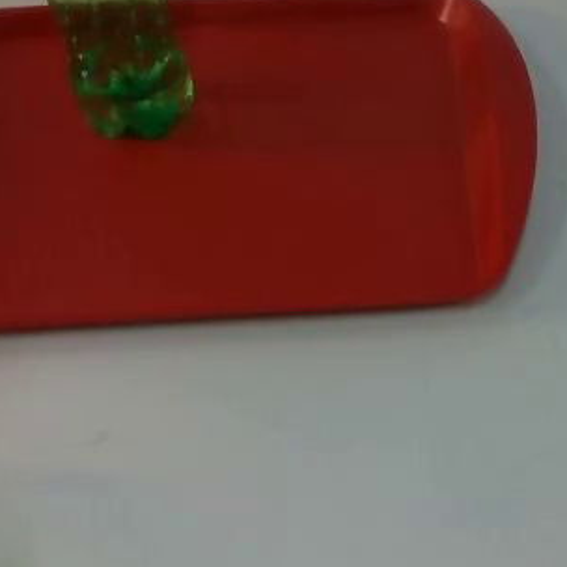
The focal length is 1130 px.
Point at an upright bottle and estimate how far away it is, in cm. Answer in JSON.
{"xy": [112, 15], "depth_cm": 56.3}
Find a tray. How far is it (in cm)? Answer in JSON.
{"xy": [304, 181], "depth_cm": 59.1}
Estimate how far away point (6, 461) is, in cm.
48.6
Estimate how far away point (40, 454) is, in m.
0.487
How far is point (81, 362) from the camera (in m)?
0.519
